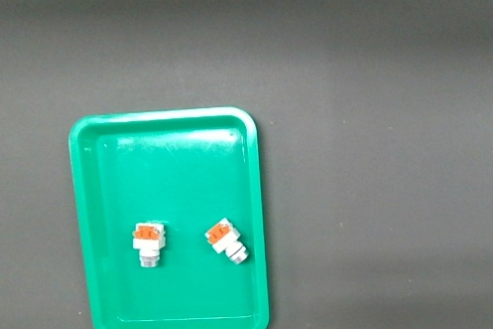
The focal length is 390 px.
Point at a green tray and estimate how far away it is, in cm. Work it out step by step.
Location: (180, 169)
Endpoints: (80, 233), (262, 221)
Size in the image = sqrt((262 - 80)^2 + (233 - 221)^2) = 182 px
Real size: about 26.4 cm
Depth = focal length * real size / size in the image = 390 * 26.4 / 182 = 56.6 cm
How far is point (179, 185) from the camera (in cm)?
56.4
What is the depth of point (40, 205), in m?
0.576
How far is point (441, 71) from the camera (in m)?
0.528
